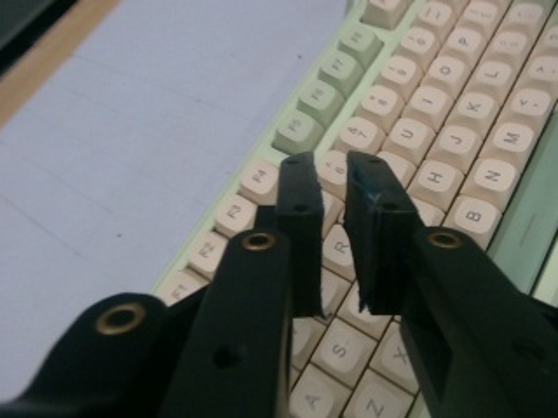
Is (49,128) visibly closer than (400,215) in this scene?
No

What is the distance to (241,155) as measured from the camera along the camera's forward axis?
222 mm

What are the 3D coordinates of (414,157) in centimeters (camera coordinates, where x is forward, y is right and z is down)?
(15.4, 5.7, -2.2)

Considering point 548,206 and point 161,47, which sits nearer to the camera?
point 548,206

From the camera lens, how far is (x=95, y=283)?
0.216 m

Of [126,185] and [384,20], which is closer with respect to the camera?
[384,20]

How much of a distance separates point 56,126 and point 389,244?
0.289m

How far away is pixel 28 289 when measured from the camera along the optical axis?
0.753 ft

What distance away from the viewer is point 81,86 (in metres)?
0.303

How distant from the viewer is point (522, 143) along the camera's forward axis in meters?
0.140

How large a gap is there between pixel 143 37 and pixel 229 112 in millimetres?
125

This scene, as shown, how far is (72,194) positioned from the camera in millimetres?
253

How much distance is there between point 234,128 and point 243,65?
0.053 metres

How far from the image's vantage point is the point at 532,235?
12.6 centimetres

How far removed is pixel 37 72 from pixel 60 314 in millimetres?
250

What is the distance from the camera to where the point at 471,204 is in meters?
0.136

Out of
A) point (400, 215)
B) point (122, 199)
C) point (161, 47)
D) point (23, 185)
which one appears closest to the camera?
point (400, 215)

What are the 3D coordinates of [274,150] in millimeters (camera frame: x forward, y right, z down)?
(177, -2, -27)

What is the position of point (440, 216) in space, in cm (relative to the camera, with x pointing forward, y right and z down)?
(14.0, 6.2, 0.3)

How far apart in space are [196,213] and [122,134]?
0.093 m

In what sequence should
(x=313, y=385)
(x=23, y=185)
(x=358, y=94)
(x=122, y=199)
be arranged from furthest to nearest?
(x=23, y=185)
(x=122, y=199)
(x=358, y=94)
(x=313, y=385)

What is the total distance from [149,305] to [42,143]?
0.276 meters

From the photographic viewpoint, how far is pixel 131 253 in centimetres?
21.7
